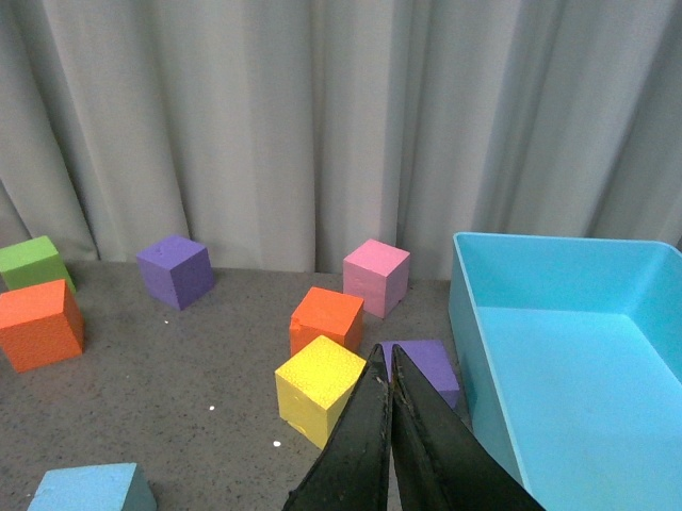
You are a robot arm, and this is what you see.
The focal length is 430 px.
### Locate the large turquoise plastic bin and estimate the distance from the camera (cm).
[577, 352], 45.7 centimeters

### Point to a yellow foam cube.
[320, 388]

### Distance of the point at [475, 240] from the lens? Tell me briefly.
About 48.0 centimeters.

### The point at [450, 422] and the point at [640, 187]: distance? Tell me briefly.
About 60.7 centimeters.

